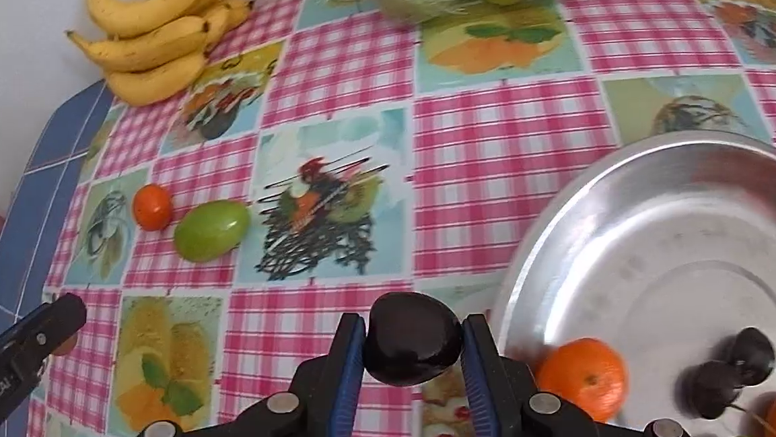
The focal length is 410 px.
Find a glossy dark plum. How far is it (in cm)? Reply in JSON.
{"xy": [412, 337], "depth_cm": 10.9}
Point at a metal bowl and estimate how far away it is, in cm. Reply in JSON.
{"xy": [655, 172], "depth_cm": 18.5}
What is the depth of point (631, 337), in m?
0.176
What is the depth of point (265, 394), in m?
0.214
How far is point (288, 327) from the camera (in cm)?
22.9
